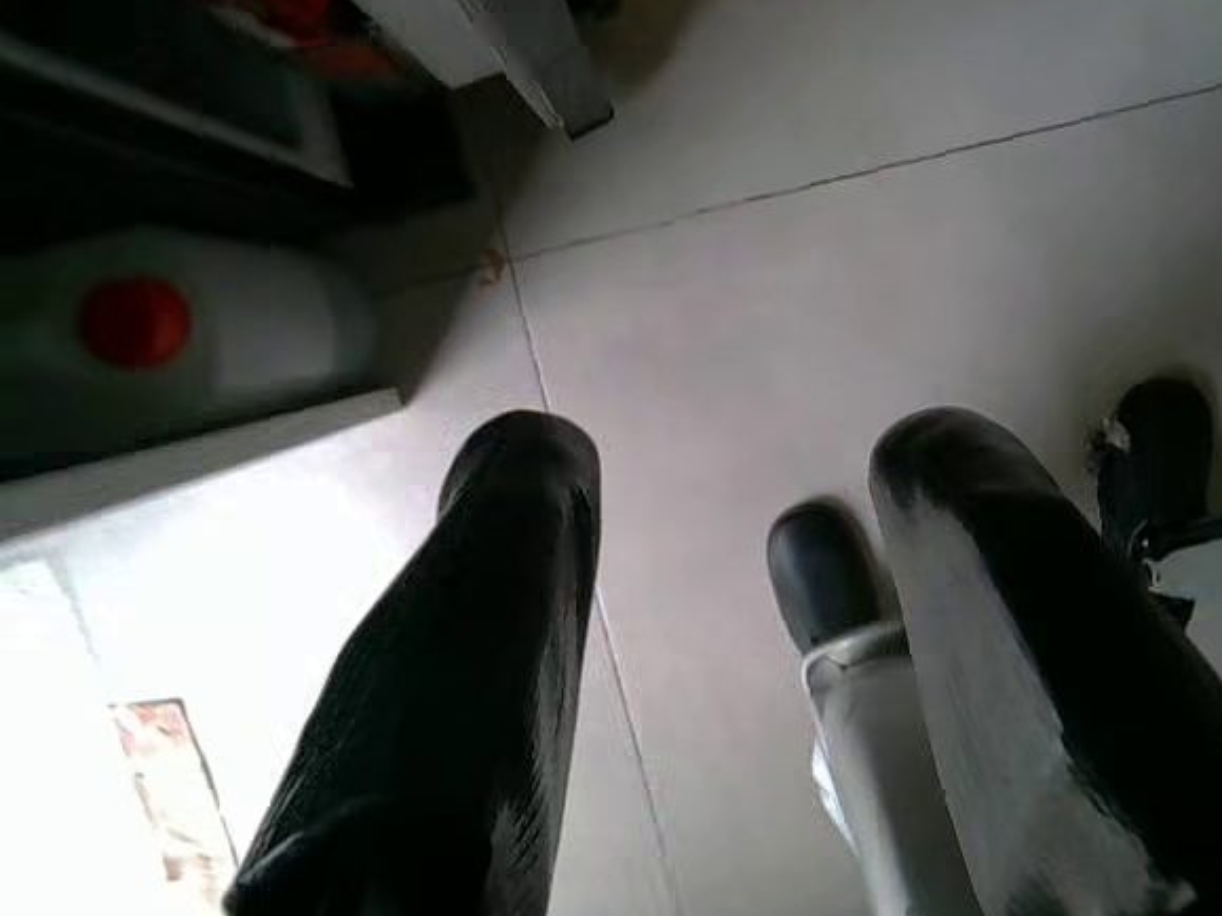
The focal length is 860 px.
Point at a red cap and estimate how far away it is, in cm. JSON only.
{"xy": [136, 323], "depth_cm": 43.1}
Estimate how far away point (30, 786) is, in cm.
75.4
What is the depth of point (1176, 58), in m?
0.639
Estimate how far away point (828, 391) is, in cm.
67.4
